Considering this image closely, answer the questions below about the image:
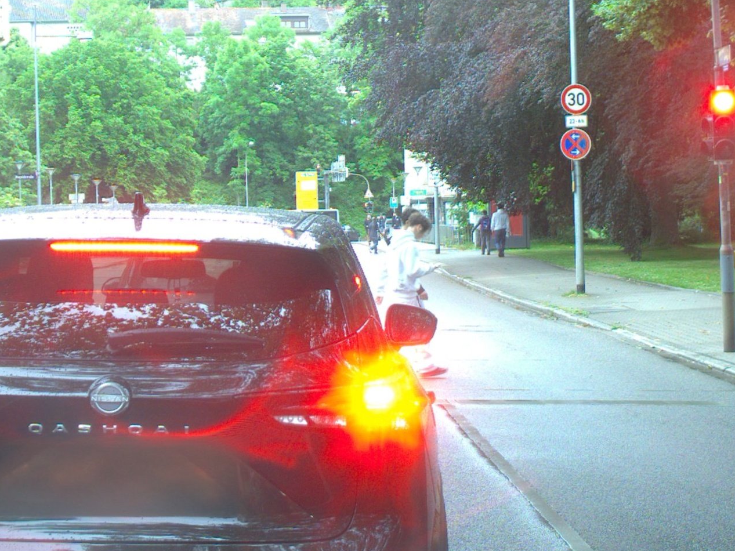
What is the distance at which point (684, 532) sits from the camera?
10.4 meters

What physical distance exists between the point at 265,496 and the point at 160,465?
0.30 m

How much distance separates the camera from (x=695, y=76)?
52.4m

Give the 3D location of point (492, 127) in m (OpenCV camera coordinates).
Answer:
(3.40, -4.01, 54.39)

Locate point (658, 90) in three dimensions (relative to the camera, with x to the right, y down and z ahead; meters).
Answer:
(8.01, -5.07, 55.07)

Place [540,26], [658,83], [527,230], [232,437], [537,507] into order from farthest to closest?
[527,230] > [658,83] > [540,26] > [537,507] > [232,437]

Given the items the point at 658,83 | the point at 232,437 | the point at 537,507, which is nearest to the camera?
the point at 232,437

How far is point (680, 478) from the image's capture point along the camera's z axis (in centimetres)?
1254

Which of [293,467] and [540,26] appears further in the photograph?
[540,26]

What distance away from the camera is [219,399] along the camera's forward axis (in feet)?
16.9

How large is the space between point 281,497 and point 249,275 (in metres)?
0.59

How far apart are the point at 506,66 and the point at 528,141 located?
12.6 ft

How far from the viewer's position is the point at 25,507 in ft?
16.8

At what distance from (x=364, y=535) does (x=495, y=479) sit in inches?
294

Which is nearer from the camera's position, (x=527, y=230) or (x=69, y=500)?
(x=69, y=500)

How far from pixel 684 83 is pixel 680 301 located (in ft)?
66.6

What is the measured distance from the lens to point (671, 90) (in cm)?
5488

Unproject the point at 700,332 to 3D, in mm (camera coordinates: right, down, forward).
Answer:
(4535, 771, 27300)

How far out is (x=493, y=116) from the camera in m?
54.5

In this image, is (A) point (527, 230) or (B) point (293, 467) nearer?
(B) point (293, 467)

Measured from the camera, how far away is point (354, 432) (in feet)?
17.1

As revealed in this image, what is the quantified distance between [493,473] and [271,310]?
7.56m

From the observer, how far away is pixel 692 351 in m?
24.1
